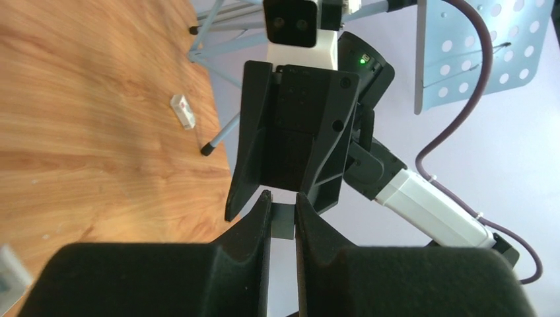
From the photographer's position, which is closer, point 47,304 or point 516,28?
point 47,304

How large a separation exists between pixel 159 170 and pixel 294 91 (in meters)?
0.247

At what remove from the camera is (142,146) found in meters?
0.354

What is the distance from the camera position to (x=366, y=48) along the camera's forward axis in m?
0.270

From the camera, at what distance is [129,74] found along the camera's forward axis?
0.363 meters

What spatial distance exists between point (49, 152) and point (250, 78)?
16.7 centimetres

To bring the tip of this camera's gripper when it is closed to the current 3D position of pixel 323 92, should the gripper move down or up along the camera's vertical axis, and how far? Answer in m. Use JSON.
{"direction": "up", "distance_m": 0.071}

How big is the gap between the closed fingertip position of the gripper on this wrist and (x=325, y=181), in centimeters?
6.6

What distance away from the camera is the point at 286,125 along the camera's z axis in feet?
0.749

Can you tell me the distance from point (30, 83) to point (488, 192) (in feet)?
2.946

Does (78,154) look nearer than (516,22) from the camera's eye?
Yes

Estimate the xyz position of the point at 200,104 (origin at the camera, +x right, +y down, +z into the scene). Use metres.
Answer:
(-0.186, -0.125, 0.627)

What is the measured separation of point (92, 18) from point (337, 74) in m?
0.290

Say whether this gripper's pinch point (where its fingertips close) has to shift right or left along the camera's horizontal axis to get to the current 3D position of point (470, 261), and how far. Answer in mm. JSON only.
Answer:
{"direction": "right", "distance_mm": 23}

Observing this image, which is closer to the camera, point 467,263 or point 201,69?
point 467,263

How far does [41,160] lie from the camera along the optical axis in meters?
0.212

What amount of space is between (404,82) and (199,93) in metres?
0.520

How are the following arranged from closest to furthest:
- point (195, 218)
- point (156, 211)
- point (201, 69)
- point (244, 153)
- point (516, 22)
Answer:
point (244, 153) < point (156, 211) < point (195, 218) < point (516, 22) < point (201, 69)

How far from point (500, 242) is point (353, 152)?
24.4 cm

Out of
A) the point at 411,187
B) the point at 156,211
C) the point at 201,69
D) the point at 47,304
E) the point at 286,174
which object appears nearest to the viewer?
the point at 47,304

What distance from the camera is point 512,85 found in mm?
560

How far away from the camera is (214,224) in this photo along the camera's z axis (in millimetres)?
541

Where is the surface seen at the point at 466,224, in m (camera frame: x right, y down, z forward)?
(0.228, 0.080, 0.355)

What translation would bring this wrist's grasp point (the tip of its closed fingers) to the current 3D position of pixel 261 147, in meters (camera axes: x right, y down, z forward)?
(-0.017, -0.029, 0.068)

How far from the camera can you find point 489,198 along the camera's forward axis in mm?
731

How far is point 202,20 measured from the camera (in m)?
0.783

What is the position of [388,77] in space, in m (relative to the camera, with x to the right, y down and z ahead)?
(0.106, -0.086, 0.292)
